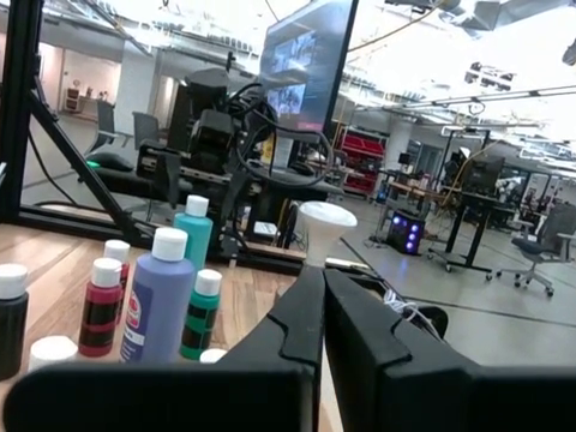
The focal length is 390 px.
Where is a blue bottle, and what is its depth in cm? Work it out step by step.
Location: (165, 271)
Edge pixels: (132, 291), (188, 302)
Apparent span = √((188 - 132)² + (302 - 291)²) = 57 px
Real span ≈ 4.7 cm
Distance = focal length × real span / apparent span = 390 × 4.7 / 57 = 32.2 cm
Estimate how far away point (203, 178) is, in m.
0.558
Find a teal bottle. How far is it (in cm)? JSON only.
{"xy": [205, 298], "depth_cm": 42.8}
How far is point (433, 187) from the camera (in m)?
4.887
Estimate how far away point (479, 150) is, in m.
4.656
